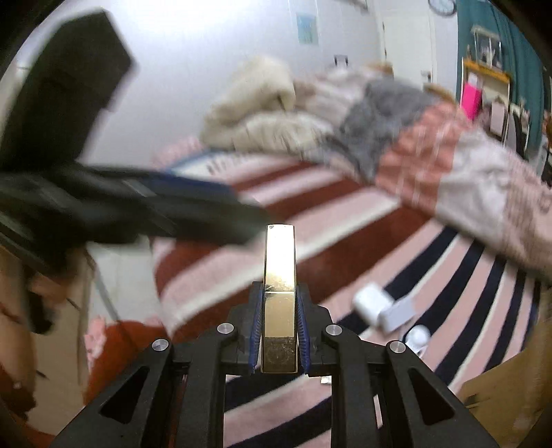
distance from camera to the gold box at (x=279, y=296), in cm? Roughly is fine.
11 cm
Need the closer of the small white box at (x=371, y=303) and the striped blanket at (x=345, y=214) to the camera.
The small white box
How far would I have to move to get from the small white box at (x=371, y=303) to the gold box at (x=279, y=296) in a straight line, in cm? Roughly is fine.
17 cm
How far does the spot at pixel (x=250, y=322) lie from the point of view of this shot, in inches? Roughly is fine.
3 in
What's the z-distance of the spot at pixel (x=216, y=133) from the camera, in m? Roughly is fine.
0.63 m
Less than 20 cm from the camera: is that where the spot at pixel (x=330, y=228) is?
Nope
